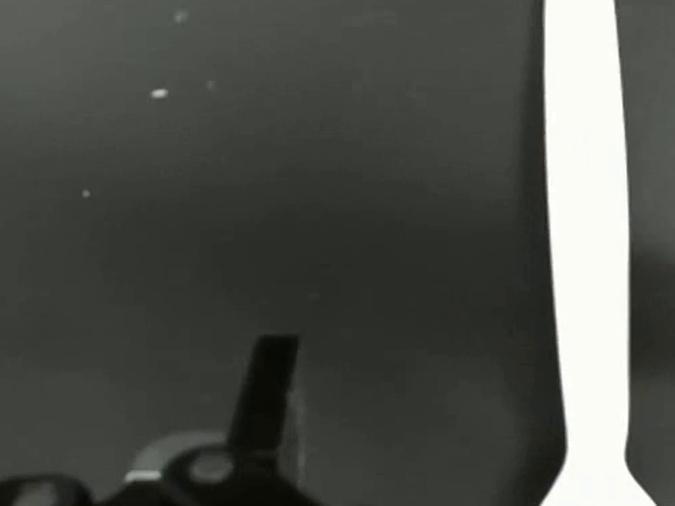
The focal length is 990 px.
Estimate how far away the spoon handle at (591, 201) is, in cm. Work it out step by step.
Real size: about 1.4 cm
Edges: (549, 204), (627, 200)
Apparent size = sqrt((627 - 549)^2 + (204 - 200)^2) = 78 px
Distance = focal length * real size / apparent size = 990 * 1.4 / 78 = 17.8 cm
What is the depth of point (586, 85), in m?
0.17
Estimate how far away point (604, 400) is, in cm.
17.9
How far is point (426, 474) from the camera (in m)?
0.19
